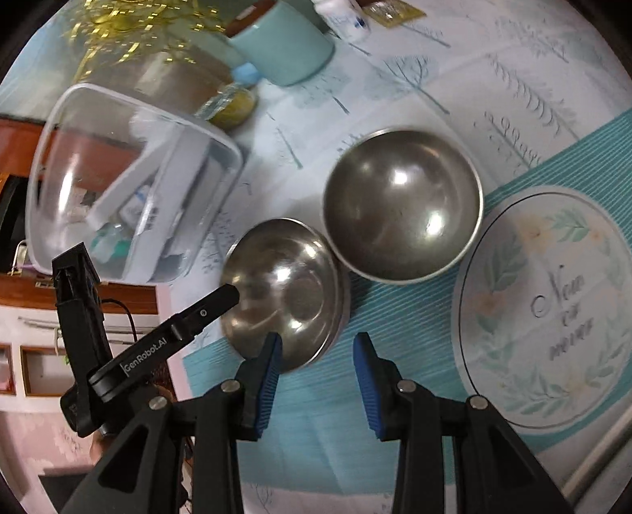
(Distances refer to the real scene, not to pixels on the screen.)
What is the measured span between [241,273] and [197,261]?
19.2 centimetres

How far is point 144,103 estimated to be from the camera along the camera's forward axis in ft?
0.582

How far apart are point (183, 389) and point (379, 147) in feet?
1.520

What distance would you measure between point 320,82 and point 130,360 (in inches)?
14.31

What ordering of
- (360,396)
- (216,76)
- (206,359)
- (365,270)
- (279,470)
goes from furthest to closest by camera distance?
(216,76) > (206,359) > (279,470) > (360,396) > (365,270)

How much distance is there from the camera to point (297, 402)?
0.737ft

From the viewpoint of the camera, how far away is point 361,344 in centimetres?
10.6

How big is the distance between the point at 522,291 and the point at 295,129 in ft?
0.976

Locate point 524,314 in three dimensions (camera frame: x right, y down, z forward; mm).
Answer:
(156, 39, 132)

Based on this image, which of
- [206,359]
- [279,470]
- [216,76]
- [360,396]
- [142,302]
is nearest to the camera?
[360,396]

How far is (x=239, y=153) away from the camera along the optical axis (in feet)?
1.002

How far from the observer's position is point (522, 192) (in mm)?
142

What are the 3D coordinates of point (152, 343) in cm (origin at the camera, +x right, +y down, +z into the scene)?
(-10.0, 5.0, 11.9)

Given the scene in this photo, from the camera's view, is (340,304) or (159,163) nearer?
(340,304)

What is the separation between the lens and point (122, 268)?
0.873 feet

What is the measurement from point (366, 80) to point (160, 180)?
26.6cm

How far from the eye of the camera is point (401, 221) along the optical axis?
0.574ft

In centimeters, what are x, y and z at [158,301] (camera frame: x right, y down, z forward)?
(-32.7, 8.8, 43.4)

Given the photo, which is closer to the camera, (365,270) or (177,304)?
(365,270)

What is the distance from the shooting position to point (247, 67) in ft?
1.061

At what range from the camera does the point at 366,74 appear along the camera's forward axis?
0.239 meters

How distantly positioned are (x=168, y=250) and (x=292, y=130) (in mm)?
238

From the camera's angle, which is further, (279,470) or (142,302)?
(142,302)
